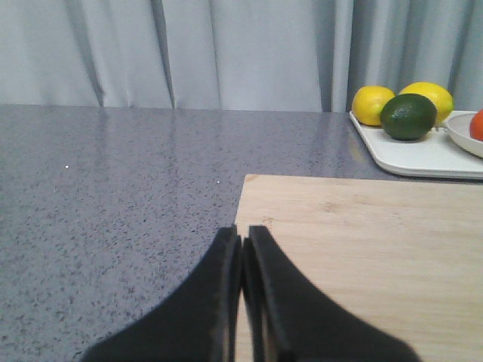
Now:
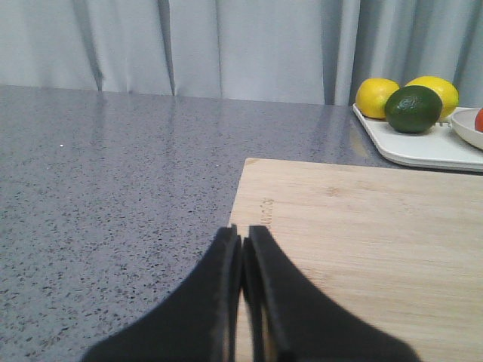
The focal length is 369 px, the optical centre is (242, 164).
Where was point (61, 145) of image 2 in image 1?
[66, 167]
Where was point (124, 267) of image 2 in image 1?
[132, 290]
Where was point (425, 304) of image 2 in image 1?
[418, 320]
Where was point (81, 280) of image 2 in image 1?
[92, 304]
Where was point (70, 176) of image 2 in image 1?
[77, 198]
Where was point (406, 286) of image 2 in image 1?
[400, 303]
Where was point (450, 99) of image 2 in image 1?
[444, 105]
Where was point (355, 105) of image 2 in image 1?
[351, 112]
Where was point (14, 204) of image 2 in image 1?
[25, 230]
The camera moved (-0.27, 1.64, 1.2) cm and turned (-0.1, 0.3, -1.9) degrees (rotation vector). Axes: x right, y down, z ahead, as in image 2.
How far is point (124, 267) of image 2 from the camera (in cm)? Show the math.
Match in image 1: (132, 290)
Lens distortion: small
Corrected for the turn = (132, 290) rotated by (0.1, -0.3, 1.9) degrees = (126, 286)
Disparity in y = 286 - 267 = 19 px
Pixels from centre = 286 - 164 = 122 px
Depth = (focal length · move down - pixels from centre · move ahead) / disparity = (369 · 1.64 - 122 · 1.2) / 19 = (605.16 - 146.4) / 19 = 458.76 / 19 = 24.1 cm
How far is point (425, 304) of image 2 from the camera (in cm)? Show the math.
Match in image 1: (418, 320)
Lens distortion: small
Corrected for the turn = (418, 320) rotated by (0.1, -0.3, 1.9) degrees = (410, 325)
Disparity in y = 325 - 304 = 21 px
Pixels from centre = 325 - 164 = 161 px
Depth = (focal length · move down - pixels from centre · move ahead) / disparity = (369 · 1.64 - 161 · 1.2) / 21 = (605.16 - 193.2) / 21 = 411.96 / 21 = 19.6 cm
